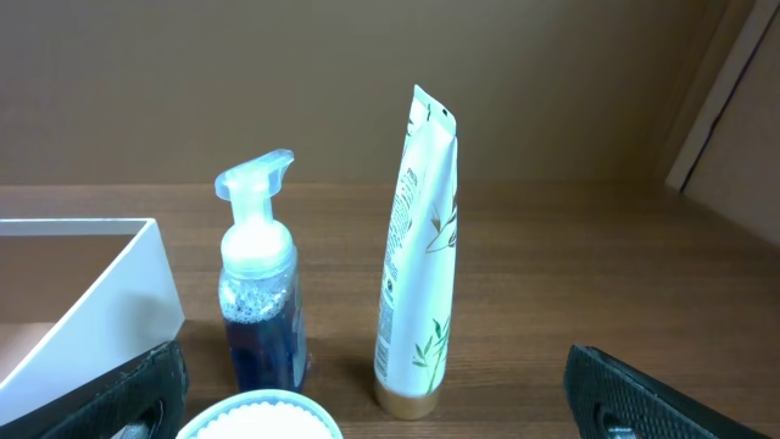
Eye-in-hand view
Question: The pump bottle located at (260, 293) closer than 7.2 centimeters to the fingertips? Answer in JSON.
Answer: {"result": false}

